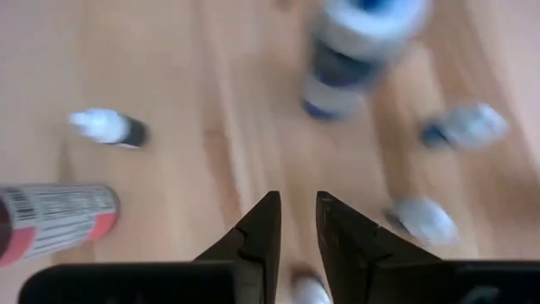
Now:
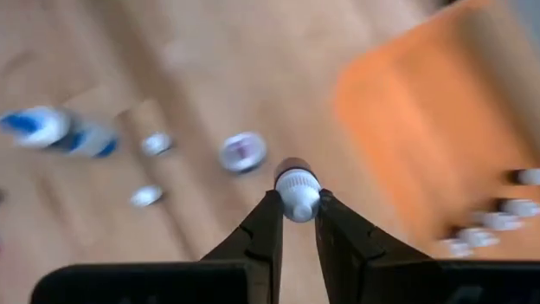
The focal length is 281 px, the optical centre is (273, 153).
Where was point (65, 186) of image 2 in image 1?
[246, 149]
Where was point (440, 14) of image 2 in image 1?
out of view
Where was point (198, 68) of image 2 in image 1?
[526, 12]
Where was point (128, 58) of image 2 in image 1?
out of view
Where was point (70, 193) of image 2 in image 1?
[251, 163]
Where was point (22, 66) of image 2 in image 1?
out of view
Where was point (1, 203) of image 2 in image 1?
[141, 146]
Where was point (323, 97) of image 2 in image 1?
out of view
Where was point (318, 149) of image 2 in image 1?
out of view
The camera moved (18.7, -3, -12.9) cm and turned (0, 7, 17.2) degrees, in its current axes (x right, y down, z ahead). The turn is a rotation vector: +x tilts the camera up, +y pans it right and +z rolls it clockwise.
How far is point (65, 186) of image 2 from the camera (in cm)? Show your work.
Match in image 1: (246, 149)
Lens distortion: small
Without the rotation = (246, 149) rotated by (0, -7, -17.2) degrees = (211, 162)
Disparity in x = 211 − 65 = 146 px
Pixels from centre = 211 − 273 = -62 px
Depth = (focal length × move right − pixels from centre × move ahead) ÷ disparity = (281 × 18.7 − (-62) × (-12.9)) ÷ 146 = (5254.7 − 799.8) ÷ 146 = 4454.9 ÷ 146 = 30.5 cm
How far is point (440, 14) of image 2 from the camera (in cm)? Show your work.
Match in image 1: out of view, so can't triangulate
Estimated depth ≈ 30.1 cm
